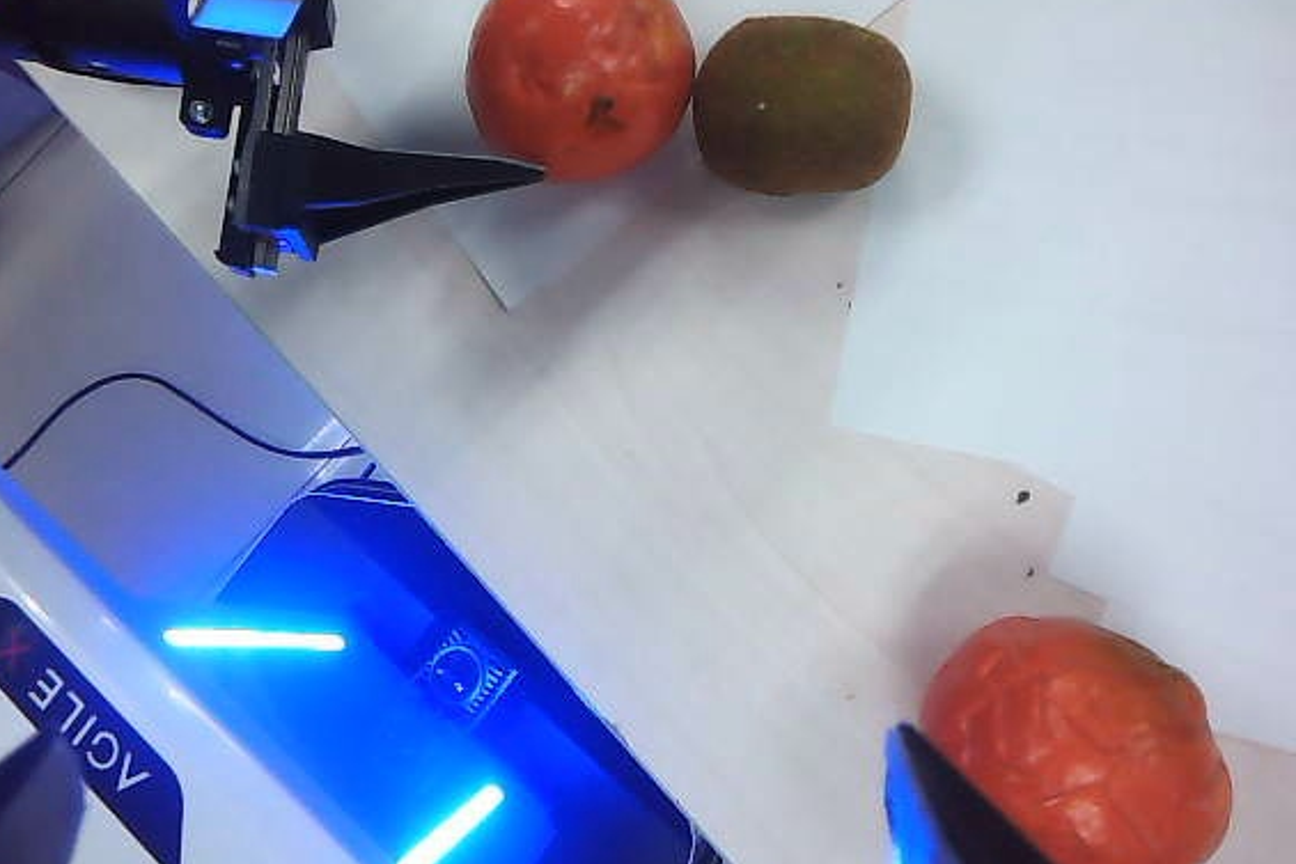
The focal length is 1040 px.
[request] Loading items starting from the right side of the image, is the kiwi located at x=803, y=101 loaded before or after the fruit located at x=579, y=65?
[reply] before
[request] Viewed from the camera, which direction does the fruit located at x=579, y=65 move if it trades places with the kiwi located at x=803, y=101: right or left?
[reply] right
